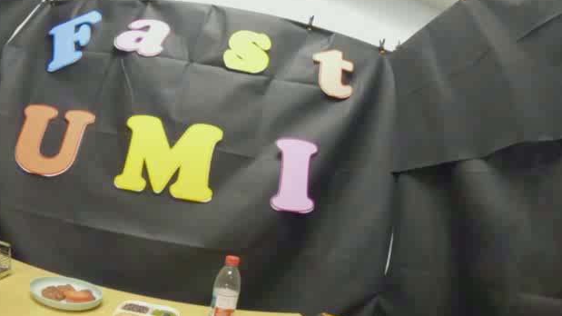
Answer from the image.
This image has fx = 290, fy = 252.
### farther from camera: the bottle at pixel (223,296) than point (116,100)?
No.

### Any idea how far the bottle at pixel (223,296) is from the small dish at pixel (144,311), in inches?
9.0 inches.

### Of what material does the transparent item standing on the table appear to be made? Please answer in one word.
Plastic

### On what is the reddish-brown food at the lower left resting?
On a plate

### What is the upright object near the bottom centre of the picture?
A bottle with a red cap

